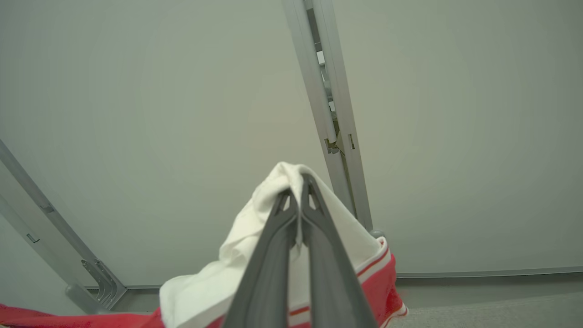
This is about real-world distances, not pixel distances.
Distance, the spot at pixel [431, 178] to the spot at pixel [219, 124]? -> roughly 0.484m
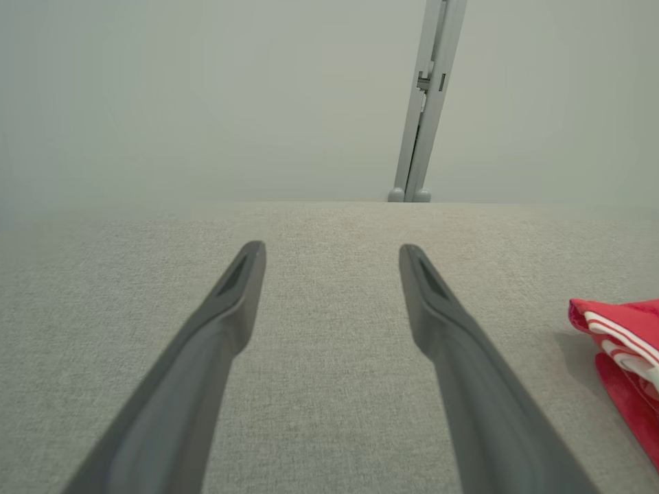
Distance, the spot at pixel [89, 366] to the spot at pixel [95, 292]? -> roughly 0.077m
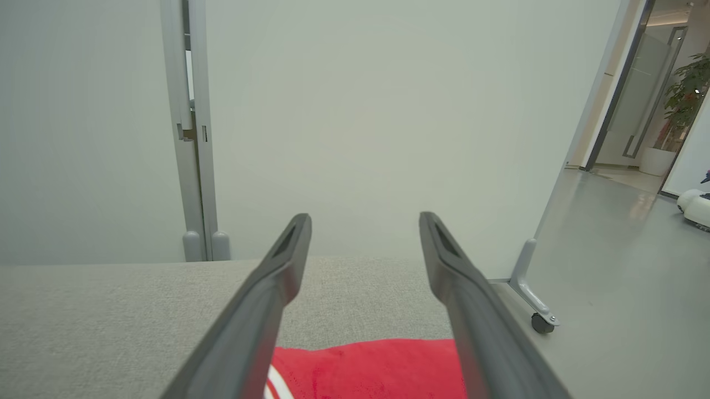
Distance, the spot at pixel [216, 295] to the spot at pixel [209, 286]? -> roughly 0.023m
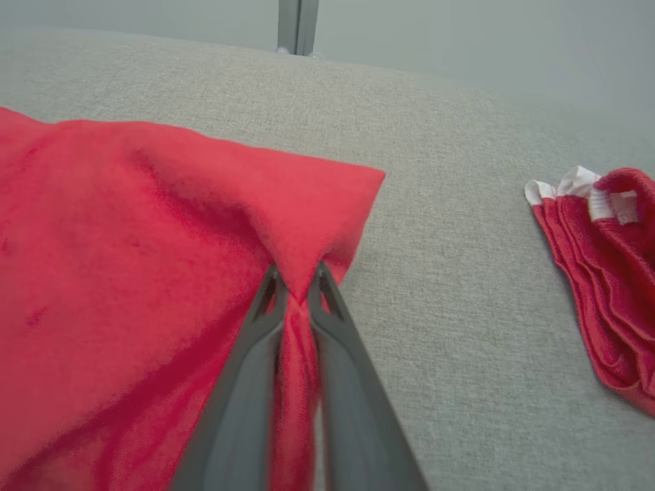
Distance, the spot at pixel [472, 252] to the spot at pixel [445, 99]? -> roughly 0.192m
